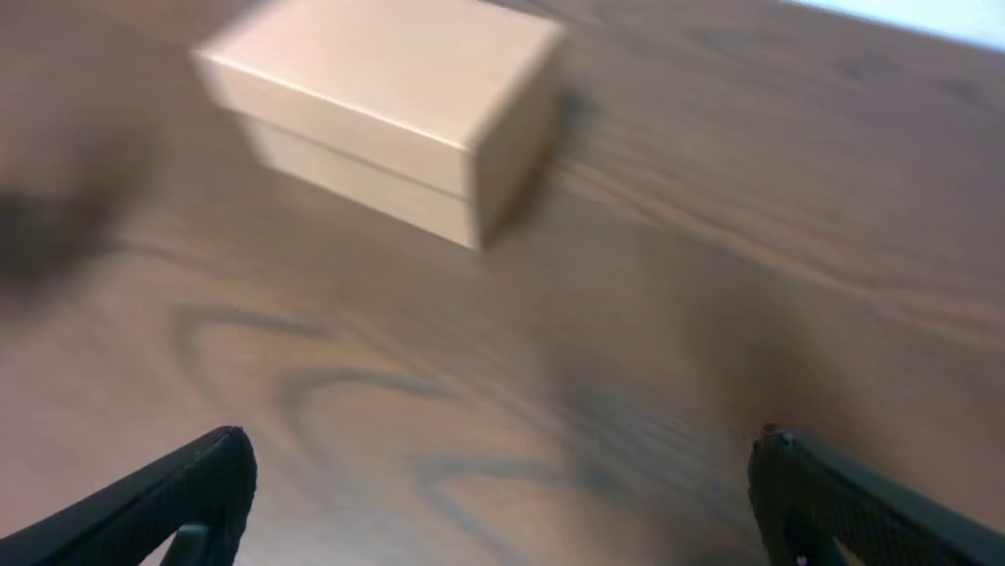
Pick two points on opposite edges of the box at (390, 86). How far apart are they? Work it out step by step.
True size ~ 23.1 cm
Edges: (236, 25), (547, 149)
Size in pixels = sqrt((547 - 236)**2 + (149 - 25)**2) = 335 px
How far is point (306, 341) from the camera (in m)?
0.33
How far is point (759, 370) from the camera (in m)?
0.31
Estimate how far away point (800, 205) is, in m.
0.38
